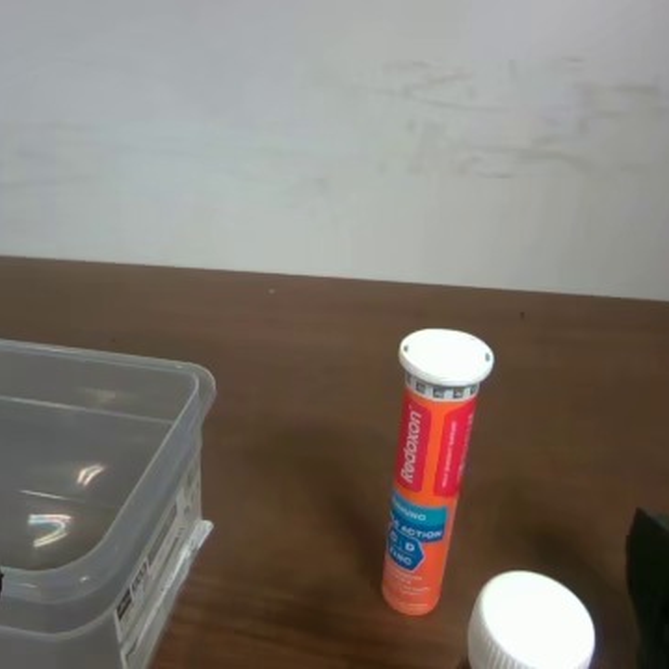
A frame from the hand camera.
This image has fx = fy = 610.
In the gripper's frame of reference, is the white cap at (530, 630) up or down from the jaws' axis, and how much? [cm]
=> 5.8 down
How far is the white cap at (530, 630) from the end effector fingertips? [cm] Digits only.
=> 9.0
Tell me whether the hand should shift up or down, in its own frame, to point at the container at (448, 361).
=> down
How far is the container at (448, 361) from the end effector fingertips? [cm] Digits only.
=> 13.9
